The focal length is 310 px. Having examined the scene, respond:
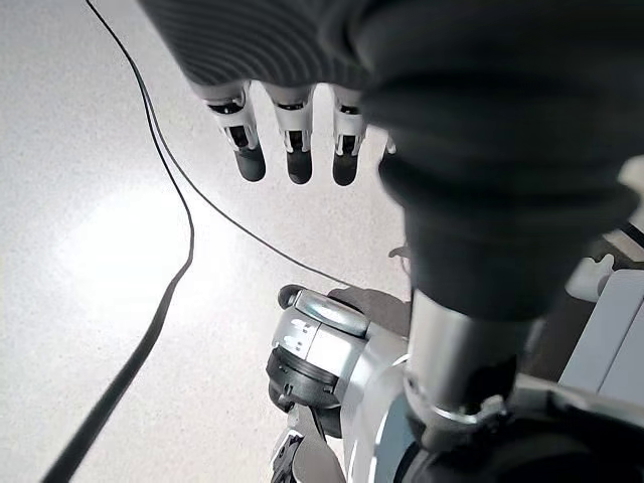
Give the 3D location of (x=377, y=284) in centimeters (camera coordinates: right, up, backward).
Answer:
(13.2, -4.2, -66.2)

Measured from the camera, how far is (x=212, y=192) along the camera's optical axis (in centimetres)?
62.3

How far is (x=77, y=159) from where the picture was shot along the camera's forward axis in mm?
593

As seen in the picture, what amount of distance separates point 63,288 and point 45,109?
13.59 inches

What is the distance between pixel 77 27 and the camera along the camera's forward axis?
0.609 meters

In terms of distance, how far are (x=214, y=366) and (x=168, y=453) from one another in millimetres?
176

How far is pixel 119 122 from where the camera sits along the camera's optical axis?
0.605 meters

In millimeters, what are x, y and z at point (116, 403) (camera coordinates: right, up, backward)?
(-375, -259, -579)

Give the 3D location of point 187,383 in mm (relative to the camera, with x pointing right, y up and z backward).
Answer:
(-249, -230, -595)

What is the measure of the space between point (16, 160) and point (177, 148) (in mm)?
291

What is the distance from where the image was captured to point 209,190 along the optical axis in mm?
623

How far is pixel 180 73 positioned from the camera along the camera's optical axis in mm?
623

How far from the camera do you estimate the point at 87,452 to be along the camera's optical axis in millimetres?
570

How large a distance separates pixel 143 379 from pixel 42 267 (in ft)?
0.914

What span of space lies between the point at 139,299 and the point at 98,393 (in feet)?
0.614

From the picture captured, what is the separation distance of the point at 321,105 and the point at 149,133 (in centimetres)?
35.6

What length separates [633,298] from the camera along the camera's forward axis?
1.778 feet

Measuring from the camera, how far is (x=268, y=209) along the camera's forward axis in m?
0.640
